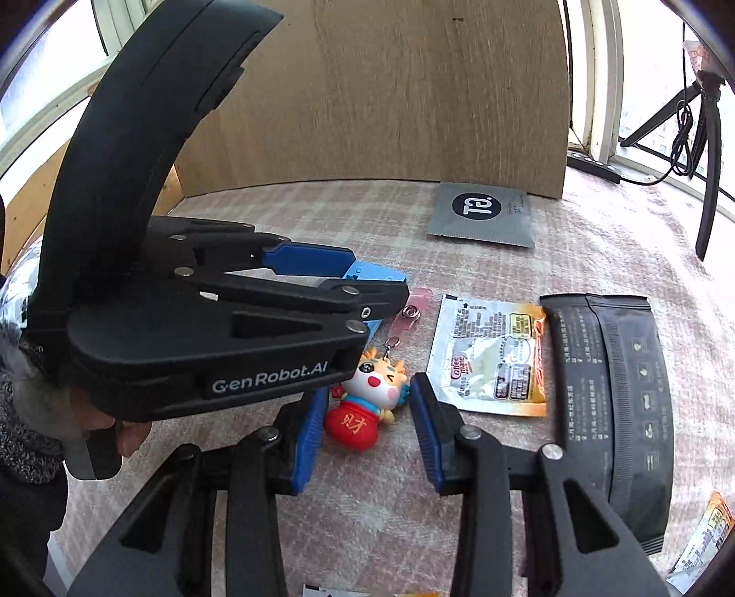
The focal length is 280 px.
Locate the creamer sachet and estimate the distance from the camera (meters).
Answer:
(489,356), 0.126 meters

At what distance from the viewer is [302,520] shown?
0.098 m

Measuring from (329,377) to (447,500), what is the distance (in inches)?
2.98

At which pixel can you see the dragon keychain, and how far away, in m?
[367,397], 0.112 m

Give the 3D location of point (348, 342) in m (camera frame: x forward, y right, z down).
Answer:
(0.077, -0.005, 0.010)

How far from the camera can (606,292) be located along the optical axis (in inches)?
5.07

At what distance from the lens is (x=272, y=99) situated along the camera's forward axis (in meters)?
0.229

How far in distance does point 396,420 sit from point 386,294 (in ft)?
0.190

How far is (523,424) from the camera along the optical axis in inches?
4.09

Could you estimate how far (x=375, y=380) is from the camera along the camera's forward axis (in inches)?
4.50

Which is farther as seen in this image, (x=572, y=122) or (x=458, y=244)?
(x=572, y=122)

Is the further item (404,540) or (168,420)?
(168,420)

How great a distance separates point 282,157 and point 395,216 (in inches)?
6.58

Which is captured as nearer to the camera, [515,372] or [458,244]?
[515,372]

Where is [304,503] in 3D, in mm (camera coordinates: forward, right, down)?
(103, -29, 90)

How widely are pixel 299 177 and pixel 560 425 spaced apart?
32.0 centimetres

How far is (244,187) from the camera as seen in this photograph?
334mm

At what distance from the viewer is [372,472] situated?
108mm

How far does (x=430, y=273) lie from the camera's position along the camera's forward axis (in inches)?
6.64
